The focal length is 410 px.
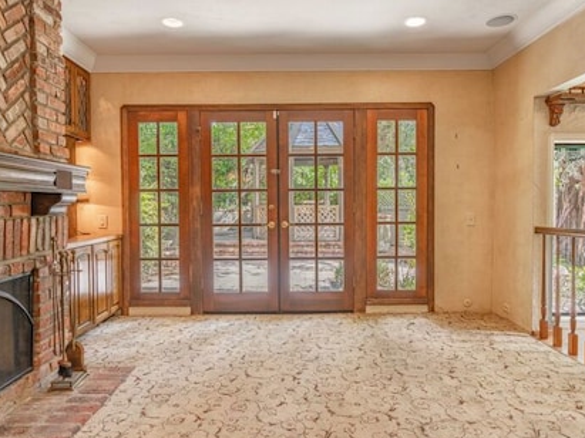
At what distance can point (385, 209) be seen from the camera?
4.23 m

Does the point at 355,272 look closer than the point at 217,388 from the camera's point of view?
No

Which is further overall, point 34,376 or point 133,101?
point 133,101

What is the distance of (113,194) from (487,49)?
409 centimetres

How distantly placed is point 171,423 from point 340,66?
3414mm

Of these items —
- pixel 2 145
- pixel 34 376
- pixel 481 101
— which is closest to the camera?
pixel 2 145

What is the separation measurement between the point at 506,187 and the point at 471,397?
7.23 ft

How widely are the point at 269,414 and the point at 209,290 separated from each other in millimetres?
2121

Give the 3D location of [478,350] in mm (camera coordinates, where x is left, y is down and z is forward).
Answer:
(-1459, 1019, 3232)

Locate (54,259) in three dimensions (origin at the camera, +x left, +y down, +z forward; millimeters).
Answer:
(1531, 253, 2692)

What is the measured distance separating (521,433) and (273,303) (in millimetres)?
2567

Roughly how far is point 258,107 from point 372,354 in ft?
8.48

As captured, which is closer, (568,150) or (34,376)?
(34,376)

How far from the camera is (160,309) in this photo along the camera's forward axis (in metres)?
4.33

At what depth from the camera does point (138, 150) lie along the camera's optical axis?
425 cm

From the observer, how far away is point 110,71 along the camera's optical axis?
415 cm

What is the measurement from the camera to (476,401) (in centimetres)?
246

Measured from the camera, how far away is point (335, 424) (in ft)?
7.39

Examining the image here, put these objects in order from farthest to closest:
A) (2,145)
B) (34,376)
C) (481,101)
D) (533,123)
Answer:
(481,101) > (533,123) > (34,376) > (2,145)

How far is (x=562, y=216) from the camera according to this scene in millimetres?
3994

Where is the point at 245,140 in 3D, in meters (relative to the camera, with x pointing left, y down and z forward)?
(0.49, -0.83, 4.20)

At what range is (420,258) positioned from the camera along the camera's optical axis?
4.26m

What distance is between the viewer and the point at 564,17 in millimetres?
2904
